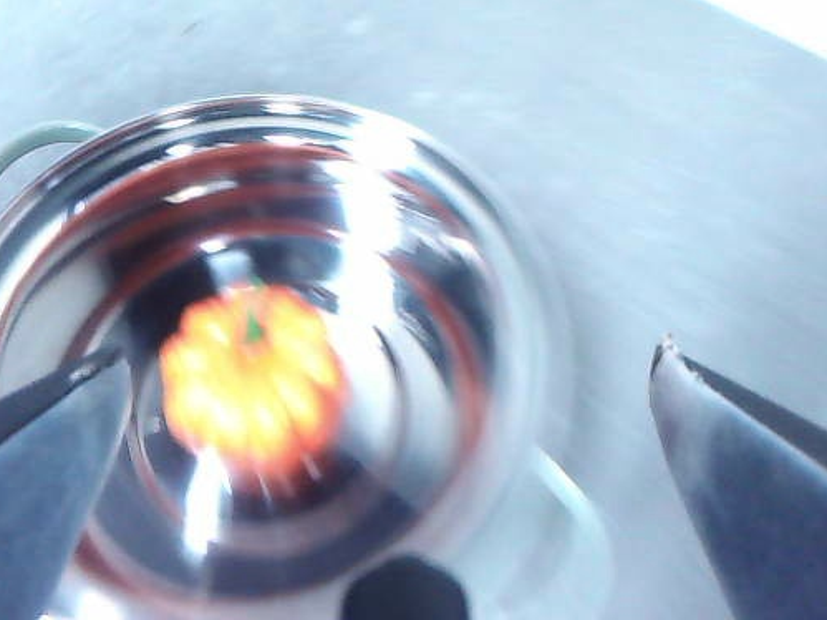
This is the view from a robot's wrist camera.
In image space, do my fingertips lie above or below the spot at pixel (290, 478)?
Above.
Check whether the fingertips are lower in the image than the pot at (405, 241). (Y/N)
Y.
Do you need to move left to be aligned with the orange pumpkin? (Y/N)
Y.
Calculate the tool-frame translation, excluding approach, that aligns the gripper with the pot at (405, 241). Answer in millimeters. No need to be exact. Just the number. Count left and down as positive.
[-7, +66]
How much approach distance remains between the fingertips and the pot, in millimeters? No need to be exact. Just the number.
213
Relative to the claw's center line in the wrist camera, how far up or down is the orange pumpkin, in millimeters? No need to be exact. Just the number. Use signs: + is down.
+100
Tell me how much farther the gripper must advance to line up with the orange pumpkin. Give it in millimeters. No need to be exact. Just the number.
147
